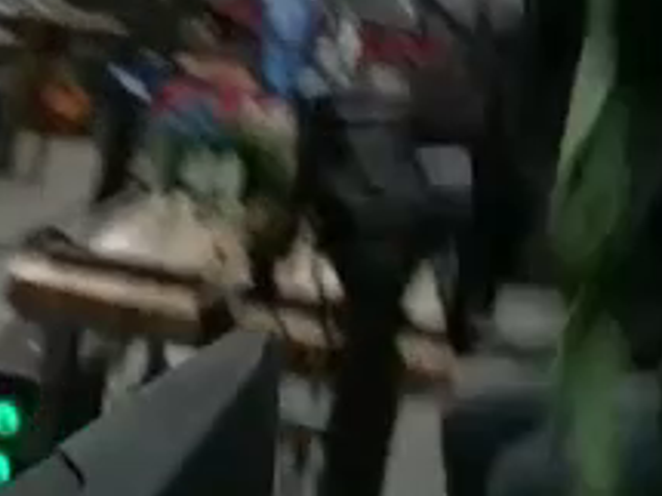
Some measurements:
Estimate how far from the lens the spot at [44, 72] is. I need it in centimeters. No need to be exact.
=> Roughly 560 cm.
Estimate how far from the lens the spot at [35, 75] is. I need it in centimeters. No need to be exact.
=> Roughly 560 cm.
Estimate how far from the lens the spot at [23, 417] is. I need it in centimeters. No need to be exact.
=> Roughly 217 cm.
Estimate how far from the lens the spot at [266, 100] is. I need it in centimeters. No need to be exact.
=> Roughly 243 cm.
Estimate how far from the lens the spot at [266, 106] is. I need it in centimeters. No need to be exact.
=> Roughly 228 cm.
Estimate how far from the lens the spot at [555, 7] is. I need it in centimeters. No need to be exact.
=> Roughly 39 cm.
